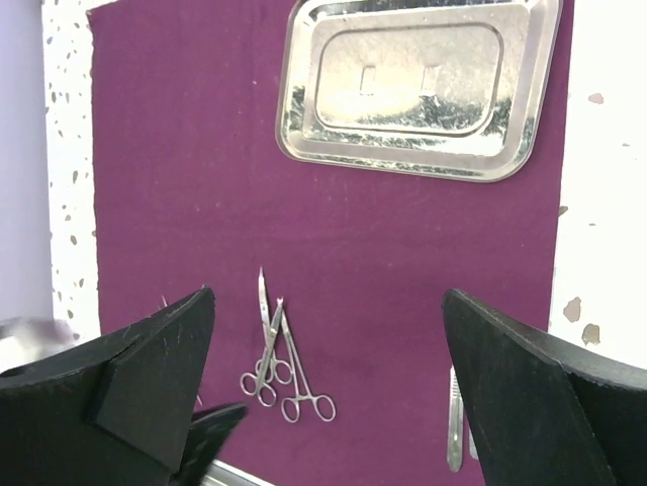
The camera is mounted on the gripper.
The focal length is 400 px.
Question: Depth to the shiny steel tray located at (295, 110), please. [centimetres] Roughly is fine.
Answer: 41 cm.

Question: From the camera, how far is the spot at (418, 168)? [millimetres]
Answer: 355 mm.

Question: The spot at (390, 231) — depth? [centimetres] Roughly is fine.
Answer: 37 cm.

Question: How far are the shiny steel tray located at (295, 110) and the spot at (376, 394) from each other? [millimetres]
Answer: 299 mm.

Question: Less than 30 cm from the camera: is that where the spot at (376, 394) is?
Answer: No.

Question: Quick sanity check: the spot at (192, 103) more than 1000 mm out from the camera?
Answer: No.

